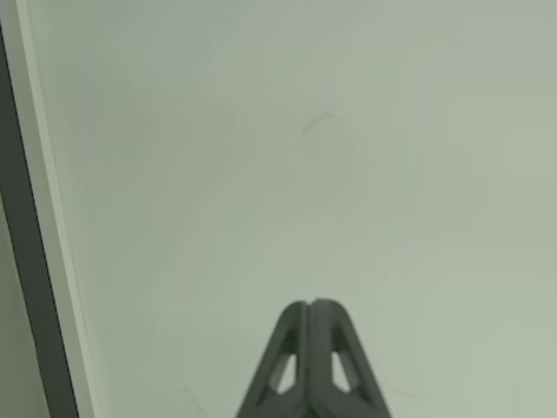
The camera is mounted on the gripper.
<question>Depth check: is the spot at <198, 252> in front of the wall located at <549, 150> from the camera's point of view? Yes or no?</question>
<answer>no</answer>
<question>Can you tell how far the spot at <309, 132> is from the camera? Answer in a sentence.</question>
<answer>The spot at <309, 132> lies at roughly 55.3 cm from the camera.</answer>
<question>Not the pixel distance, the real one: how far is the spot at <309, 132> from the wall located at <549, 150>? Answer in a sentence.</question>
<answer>Going straight from the spot at <309, 132> to the wall located at <549, 150> covers 21.3 cm.</answer>
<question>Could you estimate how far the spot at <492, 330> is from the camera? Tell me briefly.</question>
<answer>The depth at the spot at <492, 330> is 54.5 cm.</answer>
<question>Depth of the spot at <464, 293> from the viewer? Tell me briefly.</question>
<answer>The depth at the spot at <464, 293> is 54.4 cm.</answer>
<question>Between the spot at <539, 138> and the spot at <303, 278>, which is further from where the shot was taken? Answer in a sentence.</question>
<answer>Between the spot at <303, 278> and the spot at <539, 138>, the object deeper in the scene is the spot at <303, 278>.</answer>
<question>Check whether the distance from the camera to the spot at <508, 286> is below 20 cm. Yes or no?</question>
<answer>no</answer>
